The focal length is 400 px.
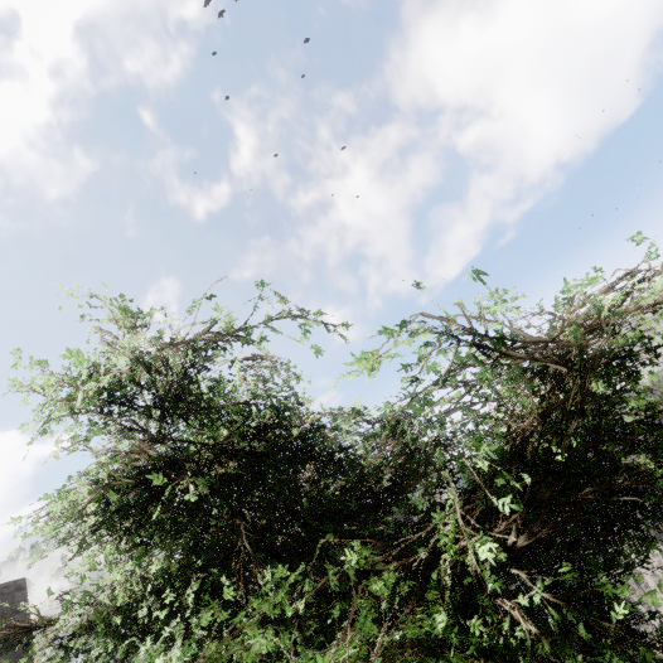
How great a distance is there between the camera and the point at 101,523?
3513 mm

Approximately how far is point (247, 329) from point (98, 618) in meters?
3.94

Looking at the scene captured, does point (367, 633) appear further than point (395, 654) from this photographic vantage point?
Yes

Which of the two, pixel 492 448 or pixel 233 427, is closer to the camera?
pixel 492 448

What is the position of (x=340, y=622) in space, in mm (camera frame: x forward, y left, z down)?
(4439, -96, 3274)

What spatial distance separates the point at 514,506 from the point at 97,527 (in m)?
3.44

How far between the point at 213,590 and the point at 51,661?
171cm

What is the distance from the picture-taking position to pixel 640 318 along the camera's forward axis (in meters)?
3.44

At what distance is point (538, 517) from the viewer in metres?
3.05

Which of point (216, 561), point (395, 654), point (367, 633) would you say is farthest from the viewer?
point (216, 561)

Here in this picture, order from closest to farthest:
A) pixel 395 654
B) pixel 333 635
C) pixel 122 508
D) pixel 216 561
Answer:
pixel 395 654 < pixel 122 508 < pixel 333 635 < pixel 216 561

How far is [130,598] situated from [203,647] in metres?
1.15

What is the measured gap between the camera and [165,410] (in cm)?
353

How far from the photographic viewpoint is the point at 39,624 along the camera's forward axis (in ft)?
16.1

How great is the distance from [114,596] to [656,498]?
6009 millimetres

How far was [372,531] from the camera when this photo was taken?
322 cm

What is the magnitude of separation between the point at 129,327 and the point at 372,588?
8.08 ft

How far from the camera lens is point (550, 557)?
390 cm

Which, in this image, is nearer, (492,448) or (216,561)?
(492,448)

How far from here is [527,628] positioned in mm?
2519

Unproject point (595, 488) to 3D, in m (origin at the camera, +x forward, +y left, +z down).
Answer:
(2.80, -1.81, 1.09)

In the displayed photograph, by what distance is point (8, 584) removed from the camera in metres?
12.6

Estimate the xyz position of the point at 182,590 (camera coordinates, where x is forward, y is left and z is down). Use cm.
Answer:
(453, 173, 301)
